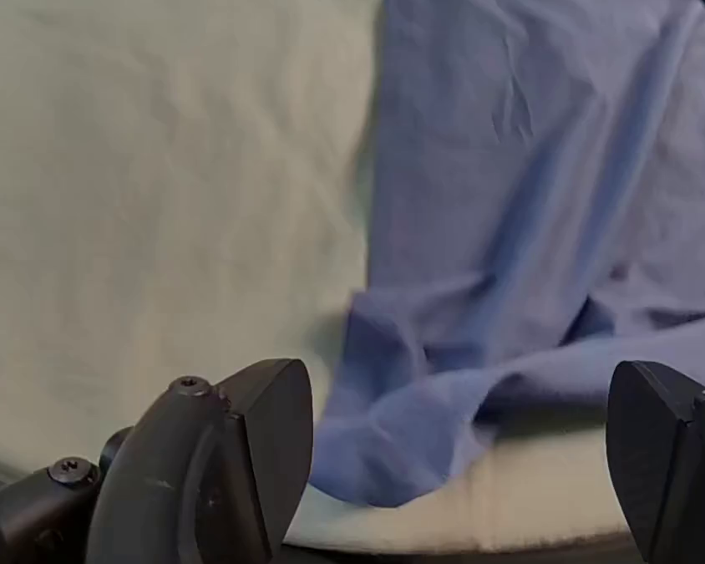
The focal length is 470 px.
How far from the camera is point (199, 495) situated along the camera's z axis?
72 millimetres

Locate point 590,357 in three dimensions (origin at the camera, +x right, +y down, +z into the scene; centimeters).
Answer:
(9.8, 3.6, 18.6)

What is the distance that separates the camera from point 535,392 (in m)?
0.183

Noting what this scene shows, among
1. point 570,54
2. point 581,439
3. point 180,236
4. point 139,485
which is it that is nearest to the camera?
point 139,485

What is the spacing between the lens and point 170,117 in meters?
0.251

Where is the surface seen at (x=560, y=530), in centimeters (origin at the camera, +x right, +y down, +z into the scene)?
(7.7, 10.9, 17.3)

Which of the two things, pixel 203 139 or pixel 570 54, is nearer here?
pixel 203 139

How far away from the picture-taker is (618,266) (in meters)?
0.217

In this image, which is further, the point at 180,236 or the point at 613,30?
the point at 613,30

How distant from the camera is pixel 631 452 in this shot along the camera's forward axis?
0.091 m

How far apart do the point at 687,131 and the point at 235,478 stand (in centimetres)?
34.4

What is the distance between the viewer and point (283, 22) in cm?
29.3

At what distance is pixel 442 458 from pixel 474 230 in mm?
109

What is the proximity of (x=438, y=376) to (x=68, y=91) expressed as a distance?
0.271 metres

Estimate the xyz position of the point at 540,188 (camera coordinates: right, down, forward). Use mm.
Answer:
(99, -47, 233)

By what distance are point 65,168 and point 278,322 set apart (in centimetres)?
14.9

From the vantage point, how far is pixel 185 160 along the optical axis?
0.239m

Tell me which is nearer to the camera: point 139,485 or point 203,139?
point 139,485

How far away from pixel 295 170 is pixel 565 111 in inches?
6.73

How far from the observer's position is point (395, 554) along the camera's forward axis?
0.174 meters

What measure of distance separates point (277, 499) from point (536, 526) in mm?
127

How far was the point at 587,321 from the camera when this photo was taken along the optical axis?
0.208 m

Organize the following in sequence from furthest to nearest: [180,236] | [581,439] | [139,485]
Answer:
1. [180,236]
2. [581,439]
3. [139,485]
